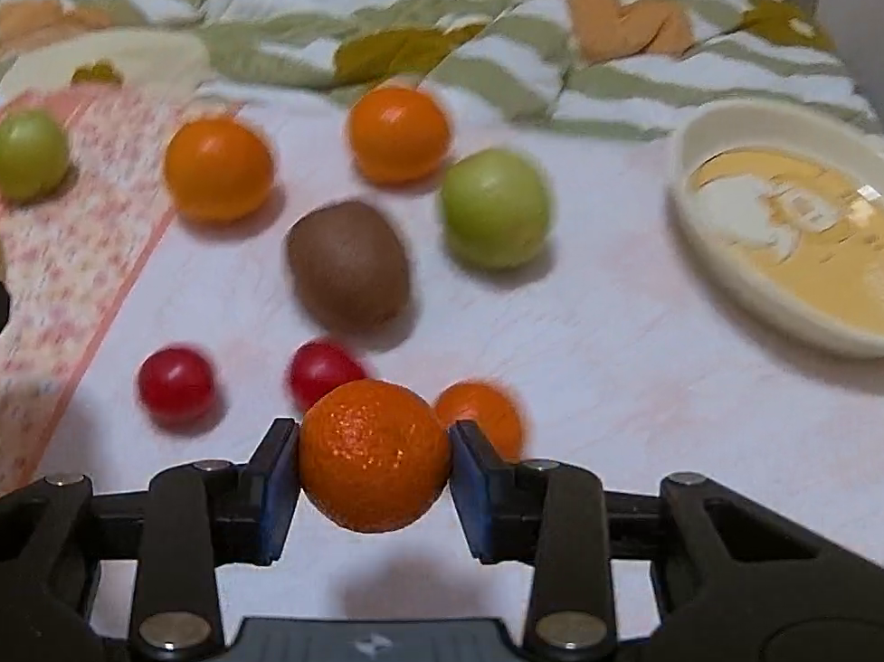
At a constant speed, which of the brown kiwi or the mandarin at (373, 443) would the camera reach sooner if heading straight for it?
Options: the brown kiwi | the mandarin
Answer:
the mandarin
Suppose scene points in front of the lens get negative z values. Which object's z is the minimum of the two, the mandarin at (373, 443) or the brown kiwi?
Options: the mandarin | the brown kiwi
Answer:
the brown kiwi
